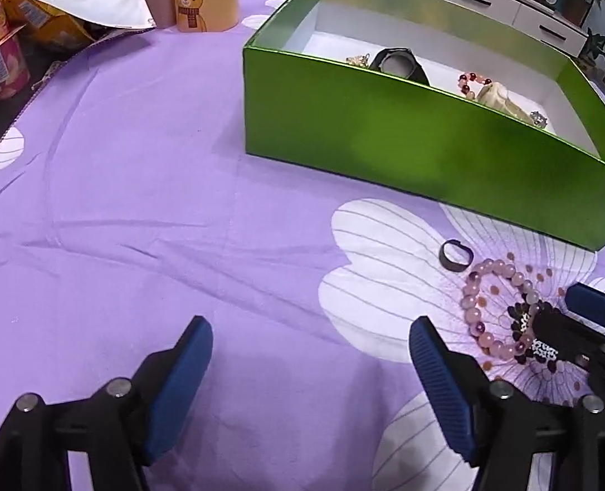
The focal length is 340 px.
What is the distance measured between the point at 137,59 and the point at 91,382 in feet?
0.901

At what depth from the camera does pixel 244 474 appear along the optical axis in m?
0.115

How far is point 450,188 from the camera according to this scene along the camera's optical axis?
0.617ft

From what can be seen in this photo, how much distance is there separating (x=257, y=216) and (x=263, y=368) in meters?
0.079

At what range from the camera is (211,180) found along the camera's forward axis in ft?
0.624

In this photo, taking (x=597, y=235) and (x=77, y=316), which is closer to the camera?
(x=77, y=316)

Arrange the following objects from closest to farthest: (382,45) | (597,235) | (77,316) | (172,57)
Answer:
1. (77,316)
2. (597,235)
3. (172,57)
4. (382,45)

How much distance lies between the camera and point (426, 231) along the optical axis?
18.7 centimetres

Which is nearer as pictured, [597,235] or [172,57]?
[597,235]

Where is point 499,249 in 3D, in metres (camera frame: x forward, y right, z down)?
(0.187, 0.122, 0.004)

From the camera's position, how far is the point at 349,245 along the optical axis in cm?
17.7

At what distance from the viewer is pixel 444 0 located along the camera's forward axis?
242mm

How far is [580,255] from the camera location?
0.192m

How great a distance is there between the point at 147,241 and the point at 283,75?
0.108 m

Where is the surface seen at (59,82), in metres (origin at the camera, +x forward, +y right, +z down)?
(0.234, -0.230, -0.150)

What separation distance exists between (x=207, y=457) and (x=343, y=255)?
0.116 metres

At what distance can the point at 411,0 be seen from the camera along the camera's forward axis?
25.2 cm

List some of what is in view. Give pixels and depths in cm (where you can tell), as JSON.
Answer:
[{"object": "pink bead bracelet", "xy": [499, 307]}, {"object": "green box", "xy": [421, 140], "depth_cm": 16.5}, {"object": "small dark ring", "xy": [453, 255]}]
